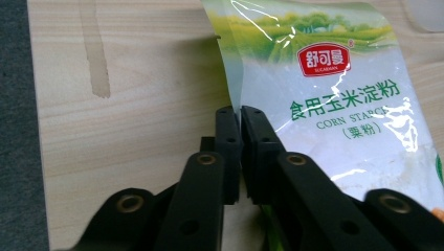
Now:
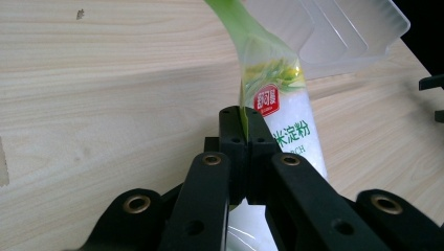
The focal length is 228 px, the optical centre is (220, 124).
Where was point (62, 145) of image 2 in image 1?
[162, 64]
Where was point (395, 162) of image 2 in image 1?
out of view
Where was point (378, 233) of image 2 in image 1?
on the gripper
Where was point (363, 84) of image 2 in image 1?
out of view
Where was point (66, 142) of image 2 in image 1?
[166, 61]
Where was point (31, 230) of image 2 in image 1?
[131, 152]
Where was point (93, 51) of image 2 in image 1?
out of view
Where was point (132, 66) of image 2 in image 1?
out of view
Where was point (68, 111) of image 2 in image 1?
[170, 24]
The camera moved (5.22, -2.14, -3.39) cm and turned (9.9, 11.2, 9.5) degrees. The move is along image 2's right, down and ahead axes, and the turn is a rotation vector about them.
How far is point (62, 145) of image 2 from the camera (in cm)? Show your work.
Same point in image 1: (162, 64)
Lens distortion: small
With the camera's turn undone = (162, 64) rotated by (-9.9, -11.2, -9.5) degrees = (107, 116)
Shift in x = 107 - 62 = 45 px
Pixels from centre = 107 - 220 = -113 px
Depth = (focal length × move right - pixels from centre × move ahead) / shift = (228 × 5.22 - (-113) × (-3.39)) / 45 = (1190.16 - 383.07) / 45 = 807.09 / 45 = 17.9 cm
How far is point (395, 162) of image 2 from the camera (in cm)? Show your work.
Same point in image 1: out of view, so can't triangulate
Depth ≈ 32.6 cm
